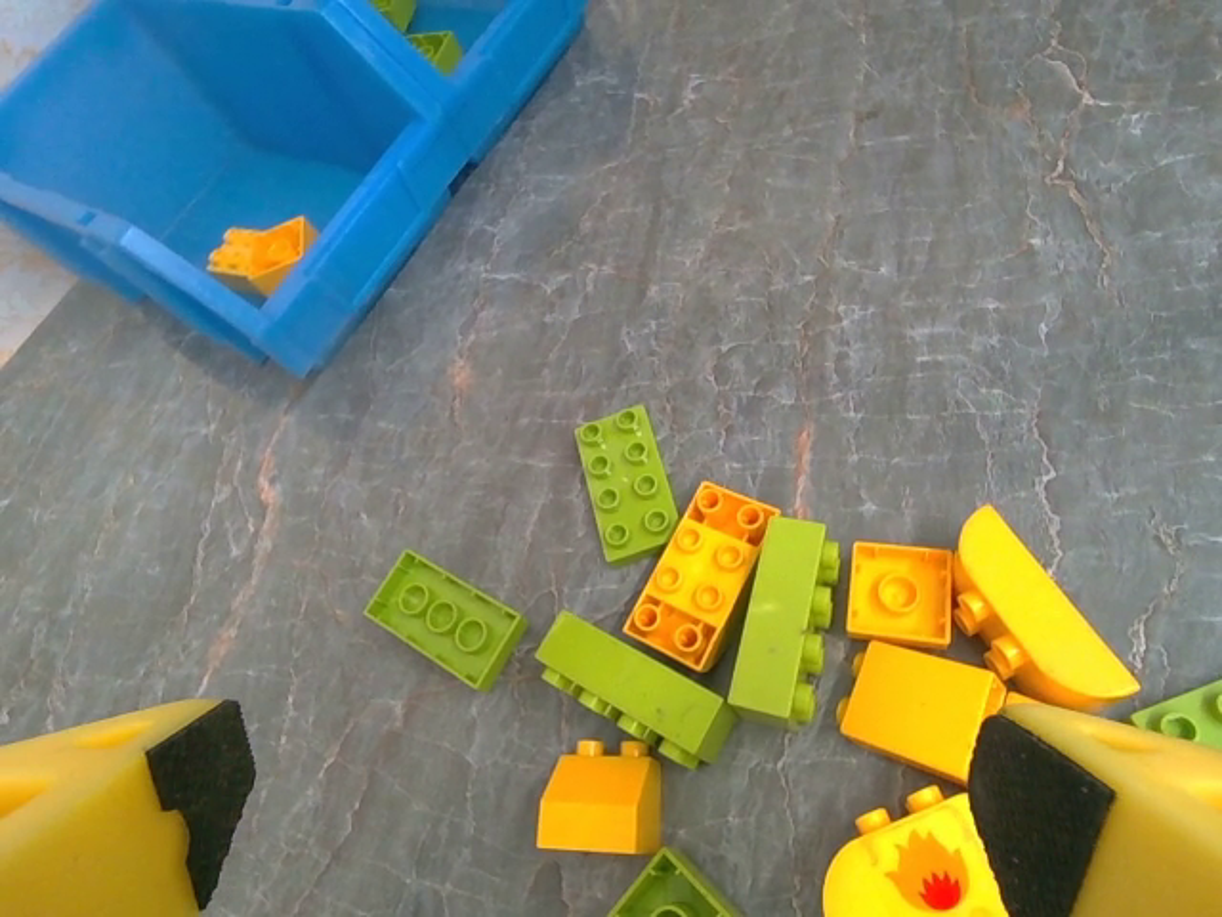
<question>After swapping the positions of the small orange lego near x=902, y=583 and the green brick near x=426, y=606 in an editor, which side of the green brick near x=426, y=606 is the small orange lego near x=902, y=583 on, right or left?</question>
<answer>left</answer>
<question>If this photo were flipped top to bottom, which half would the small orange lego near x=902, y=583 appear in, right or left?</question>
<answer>right</answer>
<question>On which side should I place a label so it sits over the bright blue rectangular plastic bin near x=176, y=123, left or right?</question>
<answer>left</answer>
